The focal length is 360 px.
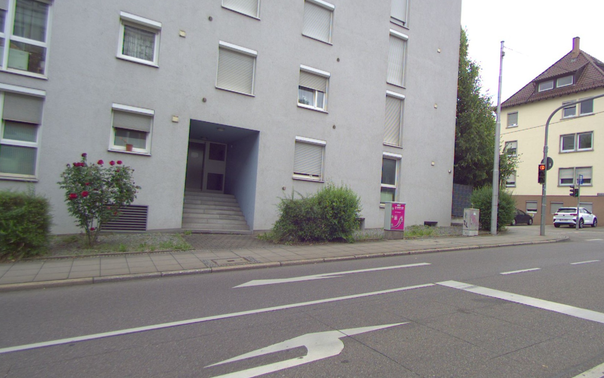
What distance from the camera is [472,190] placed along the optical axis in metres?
17.2

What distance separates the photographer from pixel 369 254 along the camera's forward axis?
9.80m

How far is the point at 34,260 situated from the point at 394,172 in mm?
13627

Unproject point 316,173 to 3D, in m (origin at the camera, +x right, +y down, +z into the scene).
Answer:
(0.59, -0.62, 14.75)

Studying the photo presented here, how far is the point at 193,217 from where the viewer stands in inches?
506

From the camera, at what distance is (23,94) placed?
1018 cm

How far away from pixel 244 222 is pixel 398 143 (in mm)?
8134

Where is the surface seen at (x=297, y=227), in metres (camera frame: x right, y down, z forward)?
(-0.15, 1.17, 11.55)

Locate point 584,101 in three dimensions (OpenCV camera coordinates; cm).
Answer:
(2658, -787, 3299)

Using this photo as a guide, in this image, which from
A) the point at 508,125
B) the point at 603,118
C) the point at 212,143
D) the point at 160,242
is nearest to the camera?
the point at 160,242

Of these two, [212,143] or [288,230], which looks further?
[212,143]

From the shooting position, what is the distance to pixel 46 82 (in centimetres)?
1026

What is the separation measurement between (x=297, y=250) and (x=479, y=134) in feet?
47.6

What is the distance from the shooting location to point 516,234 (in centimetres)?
1493

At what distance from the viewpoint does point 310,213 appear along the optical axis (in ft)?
37.0

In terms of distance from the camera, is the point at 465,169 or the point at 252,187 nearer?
the point at 252,187

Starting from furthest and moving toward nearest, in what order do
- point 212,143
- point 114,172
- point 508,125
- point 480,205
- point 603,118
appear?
point 508,125, point 603,118, point 212,143, point 480,205, point 114,172

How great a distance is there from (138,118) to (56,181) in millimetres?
3327

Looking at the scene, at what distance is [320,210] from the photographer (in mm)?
11477

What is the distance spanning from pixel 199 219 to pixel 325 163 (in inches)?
211

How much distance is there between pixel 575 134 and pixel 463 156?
19.3m

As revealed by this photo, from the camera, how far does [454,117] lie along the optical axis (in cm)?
1974
